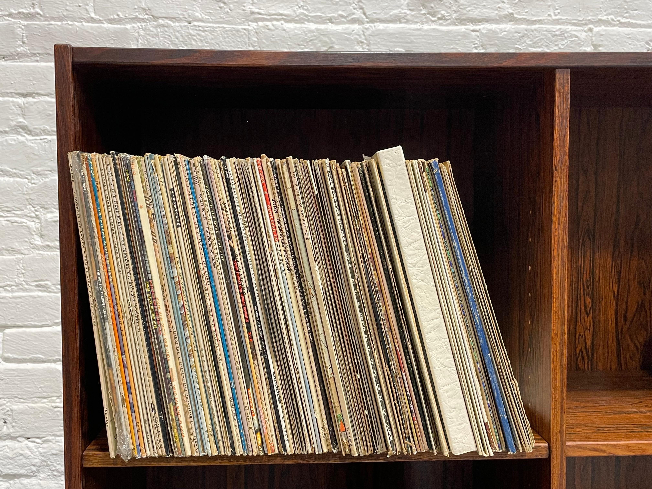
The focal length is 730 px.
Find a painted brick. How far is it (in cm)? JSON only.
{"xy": [310, 38], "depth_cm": 114.4}
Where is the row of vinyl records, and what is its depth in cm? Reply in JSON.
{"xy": [290, 310], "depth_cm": 81.0}
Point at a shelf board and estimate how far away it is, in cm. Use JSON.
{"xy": [102, 458], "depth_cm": 79.7}
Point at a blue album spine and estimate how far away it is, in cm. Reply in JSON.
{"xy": [216, 308], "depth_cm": 79.9}
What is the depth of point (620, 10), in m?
1.167
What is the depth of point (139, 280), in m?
0.789
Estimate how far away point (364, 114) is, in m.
1.077
